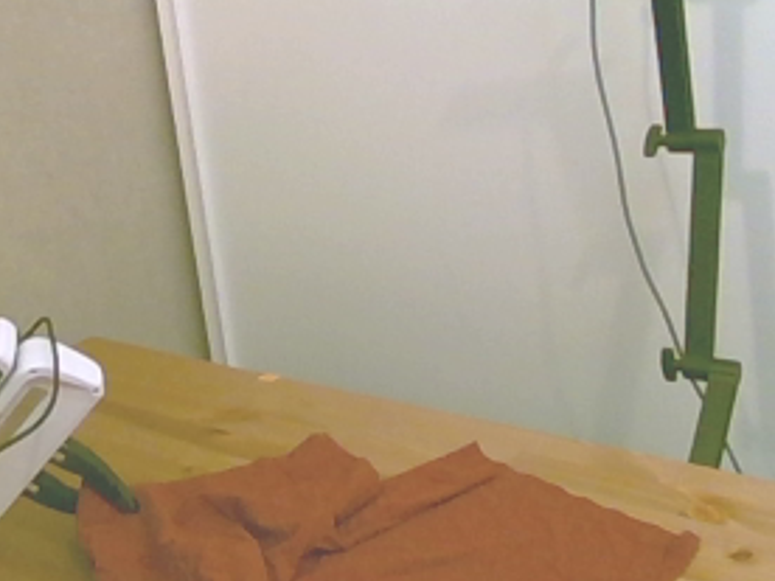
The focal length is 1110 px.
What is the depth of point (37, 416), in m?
0.916
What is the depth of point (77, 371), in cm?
90.4
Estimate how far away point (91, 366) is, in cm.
92.5
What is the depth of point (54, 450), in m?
0.940
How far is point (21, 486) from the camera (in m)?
0.942
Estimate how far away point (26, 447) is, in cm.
92.6
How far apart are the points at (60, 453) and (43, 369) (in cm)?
9.2
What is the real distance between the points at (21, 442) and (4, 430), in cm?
1.7
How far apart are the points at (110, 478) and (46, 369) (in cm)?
13.3
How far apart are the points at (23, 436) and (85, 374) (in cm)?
7.7
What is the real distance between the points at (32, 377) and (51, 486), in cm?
11.7
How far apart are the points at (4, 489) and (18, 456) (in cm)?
3.6
